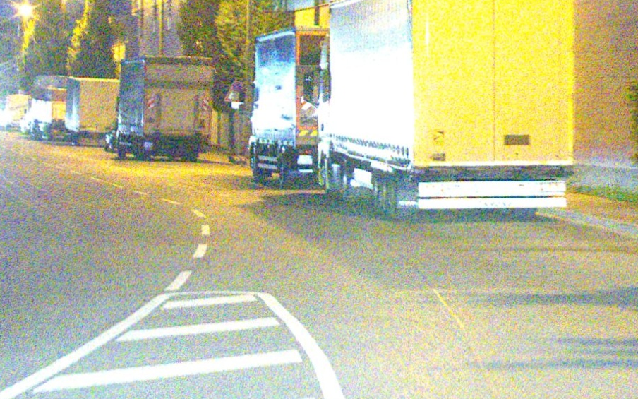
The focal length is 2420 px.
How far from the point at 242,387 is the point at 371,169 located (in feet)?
112

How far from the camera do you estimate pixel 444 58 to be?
123 ft

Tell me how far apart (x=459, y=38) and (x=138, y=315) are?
1867 centimetres

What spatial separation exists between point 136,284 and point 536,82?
15418mm

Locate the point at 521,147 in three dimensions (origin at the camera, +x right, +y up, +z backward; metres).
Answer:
(3.16, 0.81, -37.71)

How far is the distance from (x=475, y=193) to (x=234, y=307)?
17713 mm

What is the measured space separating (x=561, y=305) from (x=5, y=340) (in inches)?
216

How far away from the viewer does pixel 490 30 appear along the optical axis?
37.6 metres

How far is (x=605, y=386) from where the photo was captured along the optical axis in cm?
1457

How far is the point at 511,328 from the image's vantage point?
1826 centimetres

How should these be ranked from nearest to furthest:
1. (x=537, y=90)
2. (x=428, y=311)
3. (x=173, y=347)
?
(x=173, y=347)
(x=428, y=311)
(x=537, y=90)

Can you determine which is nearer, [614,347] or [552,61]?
[614,347]

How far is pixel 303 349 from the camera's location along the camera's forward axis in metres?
16.7

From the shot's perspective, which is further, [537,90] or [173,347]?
[537,90]

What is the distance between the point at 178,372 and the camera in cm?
1522

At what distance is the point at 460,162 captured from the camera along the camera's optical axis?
37.5 m

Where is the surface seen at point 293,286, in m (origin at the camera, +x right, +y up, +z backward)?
(-0.24, -0.82, -22.94)

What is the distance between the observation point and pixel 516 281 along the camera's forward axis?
77.8 feet

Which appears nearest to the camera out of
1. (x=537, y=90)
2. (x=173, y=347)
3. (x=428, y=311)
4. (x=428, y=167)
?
(x=173, y=347)

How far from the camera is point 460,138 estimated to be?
37.6 metres

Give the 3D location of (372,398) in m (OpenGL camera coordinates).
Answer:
(0.31, -1.14, -13.93)

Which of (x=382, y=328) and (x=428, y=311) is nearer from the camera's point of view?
(x=382, y=328)

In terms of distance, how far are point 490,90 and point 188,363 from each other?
73.4 feet
